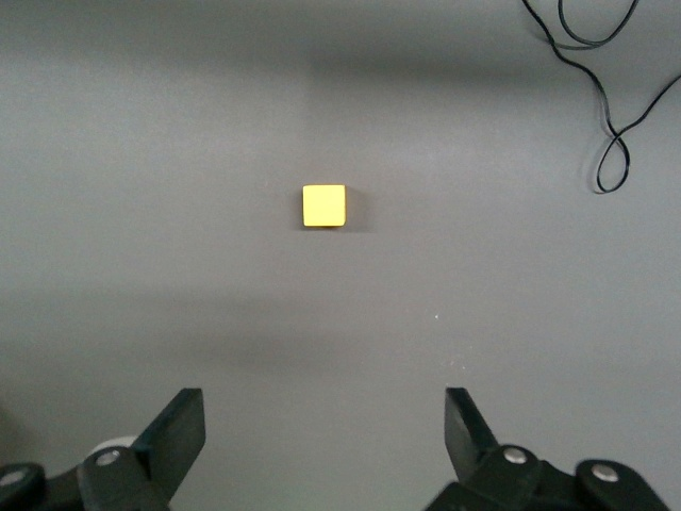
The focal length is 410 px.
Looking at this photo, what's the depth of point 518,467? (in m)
0.10 metres.

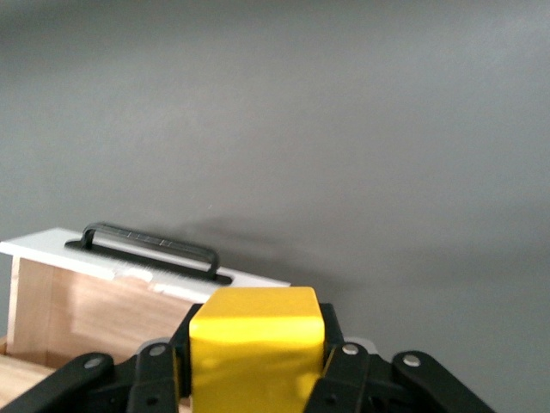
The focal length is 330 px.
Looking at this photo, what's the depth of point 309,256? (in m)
0.51 metres.

